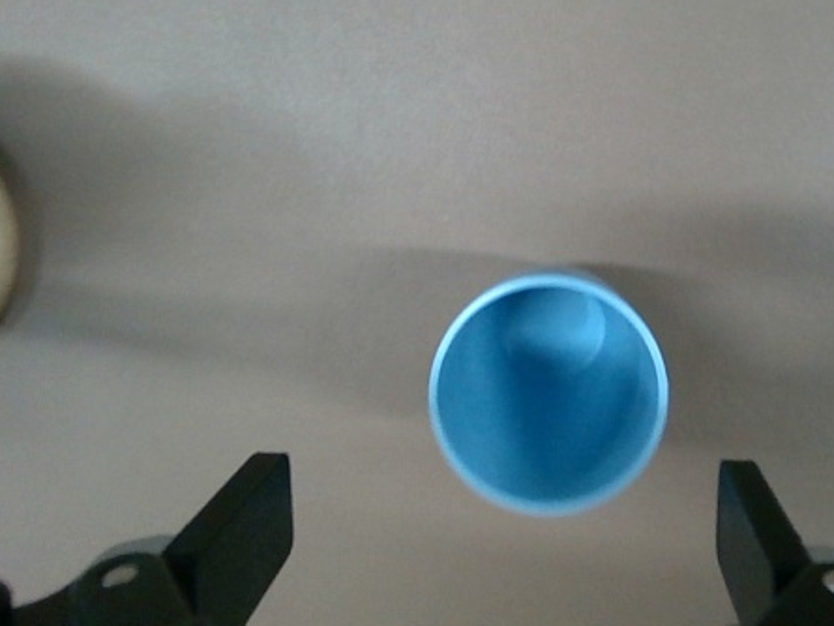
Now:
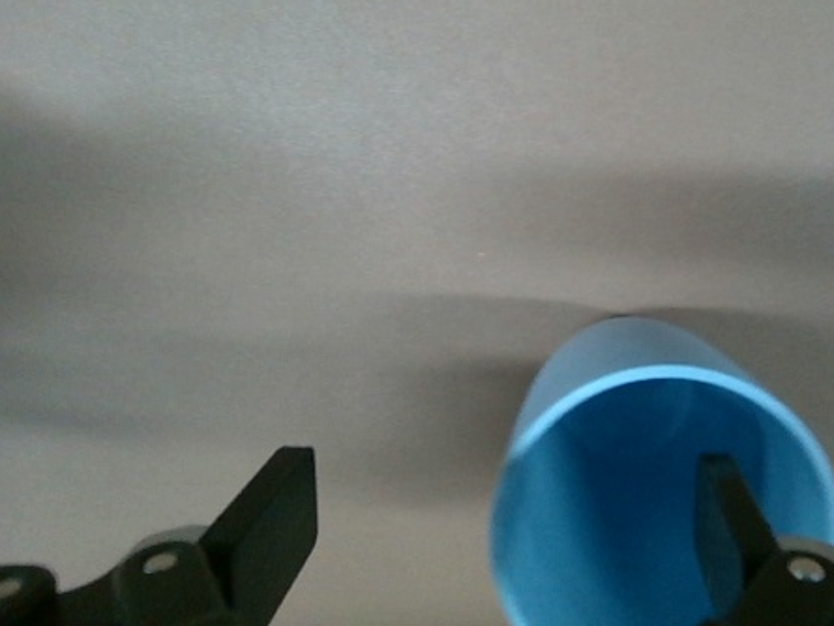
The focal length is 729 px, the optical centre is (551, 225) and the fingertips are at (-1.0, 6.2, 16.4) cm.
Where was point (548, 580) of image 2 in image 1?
[477, 435]
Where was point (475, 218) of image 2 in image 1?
[442, 191]
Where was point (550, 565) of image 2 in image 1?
[480, 428]
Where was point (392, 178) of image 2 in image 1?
[380, 158]
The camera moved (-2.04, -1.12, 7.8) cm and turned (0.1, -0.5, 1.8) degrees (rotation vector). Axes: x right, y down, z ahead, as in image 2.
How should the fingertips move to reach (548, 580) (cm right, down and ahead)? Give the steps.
In image 1: (477, 435)
Lens distortion: small
Without the rotation = (477, 435) rotated by (-0.1, 0.5, -1.8) degrees = (490, 438)
Disparity in y = 438 - 580 = -142 px
Pixels from centre = 438 - 225 = 213 px
Depth = (focal length * move down - pixels from centre * move ahead) / disparity = (729 * (-1.12) - 213 * 7.8) / (-142) = (-816.48 - 1661.4) / (-142) = -2477.88 / (-142) = 17.4 cm
Right of the camera = (x - centre x) * depth / focal length = (548 - 551) * 17.4 / 729 = -0.1 cm
Down from the camera = (y - centre y) * depth / focal length = (580 - 225) * 17.4 / 729 = 8.5 cm
From the fingertips = (right, down, depth) - fingertips = (-0.1, 8.5, 17.4) - (-1.0, 6.2, 16.4) = (0.9, 2.3, 1.0) cm
If I closed now, would that point be between the fingertips? no
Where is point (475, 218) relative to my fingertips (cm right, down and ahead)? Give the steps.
In image 1: (442, 191)
Lens distortion: small
Without the rotation = (442, 191) rotated by (-0.1, 0.5, -1.8) degrees = (448, 196)
Disparity in x = 448 - 475 = -27 px
Pixels from centre = 448 - 551 = -103 px
Depth = (focal length * move right - pixels from centre * move ahead) / disparity = (729 * (-2.04) - (-103) * 7.8) / (-27) = (-1487.16 - (-803.4)) / (-27) = -683.76 / (-27) = 25.3 cm
Right of the camera = (x - centre x) * depth / focal length = (475 - 551) * 25.3 / 729 = -2.6 cm
Down from the camera = (y - centre y) * depth / focal length = (218 - 225) * 25.3 / 729 = -0.2 cm
From the fingertips = (right, down, depth) - fingertips = (-2.6, -0.2, 25.3) - (-1.0, 6.2, 16.4) = (-1.6, -6.4, 8.9) cm
If I closed now, would that point be between the fingertips? no
